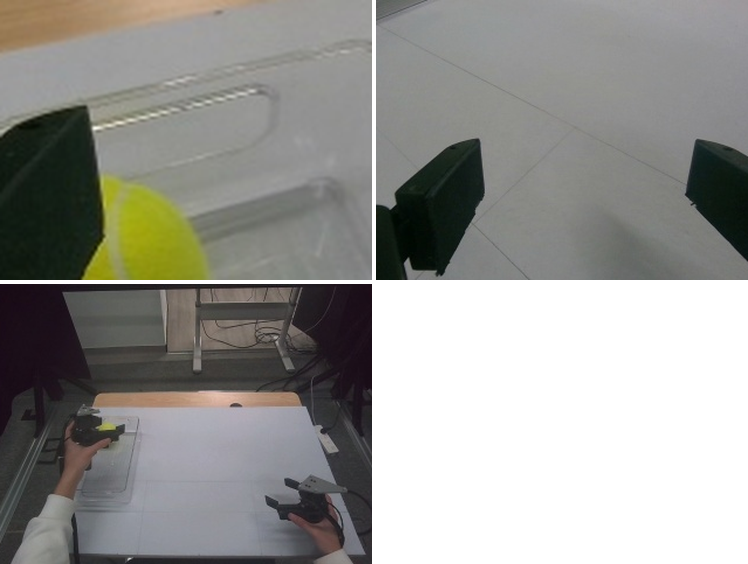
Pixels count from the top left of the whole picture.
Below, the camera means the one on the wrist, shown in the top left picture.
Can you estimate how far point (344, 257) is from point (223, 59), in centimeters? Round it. 12 cm.
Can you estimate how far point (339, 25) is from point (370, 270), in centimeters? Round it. 14 cm.
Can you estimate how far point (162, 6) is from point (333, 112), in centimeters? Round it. 14 cm.
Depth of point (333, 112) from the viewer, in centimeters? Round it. 25 cm.
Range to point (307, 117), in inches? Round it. 10 in.
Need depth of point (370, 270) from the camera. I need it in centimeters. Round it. 21 cm.
